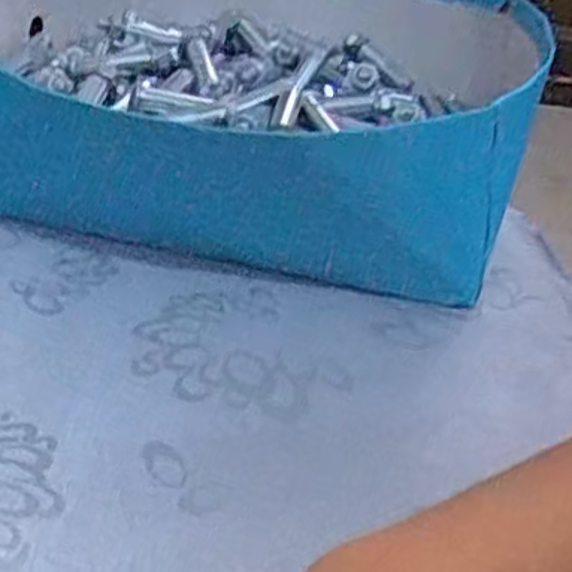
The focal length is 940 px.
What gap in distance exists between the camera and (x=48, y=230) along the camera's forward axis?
0.460 meters

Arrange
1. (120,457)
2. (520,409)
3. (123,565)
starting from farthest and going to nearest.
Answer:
1. (520,409)
2. (120,457)
3. (123,565)

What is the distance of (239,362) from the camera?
396 mm

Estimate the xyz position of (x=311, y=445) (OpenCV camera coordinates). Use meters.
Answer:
(0.010, 0.061, 0.362)

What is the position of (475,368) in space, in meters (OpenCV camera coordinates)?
(0.081, 0.035, 0.411)

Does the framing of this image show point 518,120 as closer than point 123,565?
No

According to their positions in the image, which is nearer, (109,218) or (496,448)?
(496,448)

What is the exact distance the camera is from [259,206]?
433 mm

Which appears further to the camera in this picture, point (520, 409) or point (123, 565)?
point (520, 409)

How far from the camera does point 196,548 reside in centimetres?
31.6

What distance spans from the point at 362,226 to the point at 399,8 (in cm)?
19.6

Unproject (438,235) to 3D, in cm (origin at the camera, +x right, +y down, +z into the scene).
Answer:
(7.0, -2.3, 44.1)

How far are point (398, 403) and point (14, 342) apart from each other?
0.534 ft

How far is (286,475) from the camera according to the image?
0.346 m

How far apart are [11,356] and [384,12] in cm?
32.2

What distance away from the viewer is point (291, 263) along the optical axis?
1.479 feet

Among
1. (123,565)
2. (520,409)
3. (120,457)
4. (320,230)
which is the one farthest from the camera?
(320,230)

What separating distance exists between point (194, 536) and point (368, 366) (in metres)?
0.119

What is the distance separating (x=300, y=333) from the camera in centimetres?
41.6

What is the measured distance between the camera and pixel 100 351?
39.6 centimetres

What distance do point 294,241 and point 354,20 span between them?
0.663 ft

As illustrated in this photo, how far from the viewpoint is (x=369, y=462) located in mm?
359

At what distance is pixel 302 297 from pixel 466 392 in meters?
0.089
